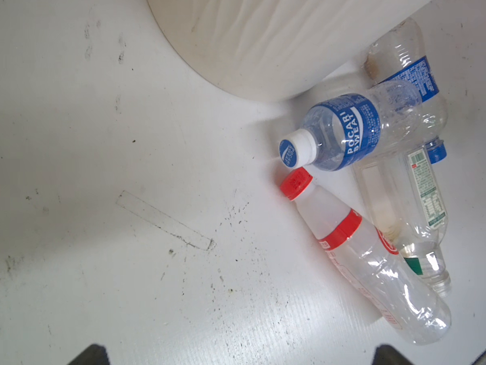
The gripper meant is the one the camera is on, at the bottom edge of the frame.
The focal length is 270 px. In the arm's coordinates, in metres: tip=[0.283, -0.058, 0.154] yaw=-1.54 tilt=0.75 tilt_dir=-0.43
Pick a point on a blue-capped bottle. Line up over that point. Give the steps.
Blue-capped bottle: at (356, 125)
Spot straight below the gripper: (176, 304)
Offset right in the image ≈ 0.139 m
Offset up in the image ≈ 0.141 m
Image right, in the arm's axes = (cos(yaw), sin(yaw)) = (cos(-1.54), sin(-1.54)) = (0.031, -1.000)
Image up, in the arm's axes = (-sin(yaw), cos(yaw)) = (1.000, 0.031)
Move = offset right * image right + offset up * image up = 0.139 * (0.031, -1.000) + 0.141 * (1.000, 0.031) = (0.145, -0.135) m
New position = tip + move = (0.283, -0.058) + (0.145, -0.135) = (0.428, -0.193) m
Length of the move = sqrt(0.145^2 + (-0.135)^2) = 0.198 m
Lined up before moving (within 0.02 m)? 0.198 >= 0.02, so no
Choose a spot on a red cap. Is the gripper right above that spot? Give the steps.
Red cap: at (297, 181)
Spot straight below the gripper: (176, 304)
Offset right in the image ≈ 0.102 m
Offset up in the image ≈ 0.100 m
Image right, in the arm's axes = (cos(yaw), sin(yaw)) = (cos(-1.54), sin(-1.54)) = (0.031, -1.000)
Image up, in the arm's axes = (-sin(yaw), cos(yaw)) = (1.000, 0.031)
Move = offset right * image right + offset up * image up = 0.102 * (0.031, -1.000) + 0.100 * (1.000, 0.031) = (0.103, -0.099) m
New position = tip + move = (0.283, -0.058) + (0.103, -0.099) = (0.386, -0.157) m
Length of the move = sqrt(0.103^2 + (-0.099)^2) = 0.143 m
Lined up (within 0.02 m)? 0.143 >= 0.02, so no
